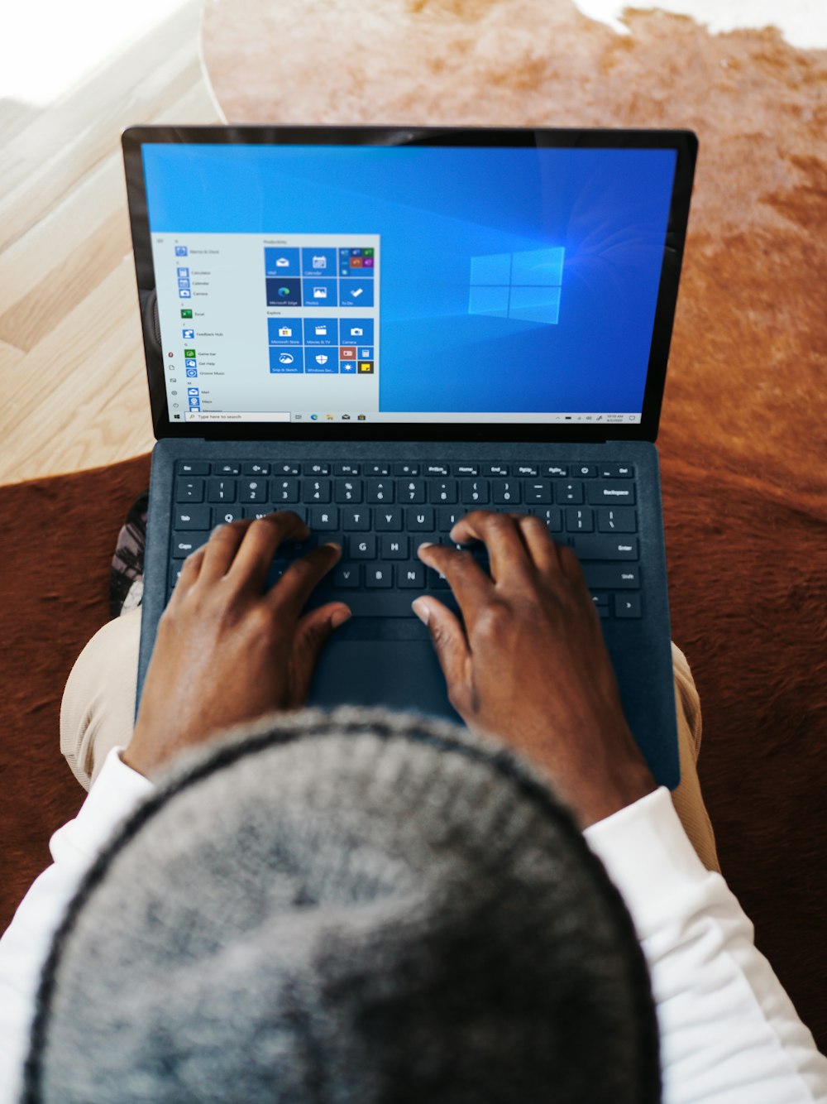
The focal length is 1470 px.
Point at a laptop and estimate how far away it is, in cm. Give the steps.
Pixel: (415, 369)
Edge pixels: (122, 137), (668, 612)
Size in the image = sqrt((668 - 122)^2 + (612 - 137)^2) = 724 px
Physical size: about 41.5 cm
Depth = focal length * physical size / size in the image = 1470 * 41.5 / 724 = 84.3 cm
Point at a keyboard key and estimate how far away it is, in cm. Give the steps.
Pixel: (374, 602)
Edge pixels: (310, 597), (446, 603)
Size in the image = sqrt((446 - 310)^2 + (603 - 597)^2) = 136 px
Physical size: about 7.9 cm
Depth = focal length * physical size / size in the image = 1470 * 7.9 / 136 = 85.4 cm
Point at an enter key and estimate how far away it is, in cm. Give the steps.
Pixel: (604, 546)
Edge pixels: (571, 544), (637, 549)
Size in the image = sqrt((637 - 571)^2 + (549 - 544)^2) = 66 px
Physical size: about 3.8 cm
Depth = focal length * physical size / size in the image = 1470 * 3.8 / 66 = 84.6 cm
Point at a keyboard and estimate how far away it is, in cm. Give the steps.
Pixel: (416, 519)
Edge pixels: (174, 509), (638, 532)
Size in the image = sqrt((638 - 174)^2 + (532 - 509)^2) = 465 px
Physical size: about 27.5 cm
Depth = focal length * physical size / size in the image = 1470 * 27.5 / 465 = 86.9 cm
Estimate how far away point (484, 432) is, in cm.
88.7
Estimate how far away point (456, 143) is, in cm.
79.9
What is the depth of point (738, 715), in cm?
121.4
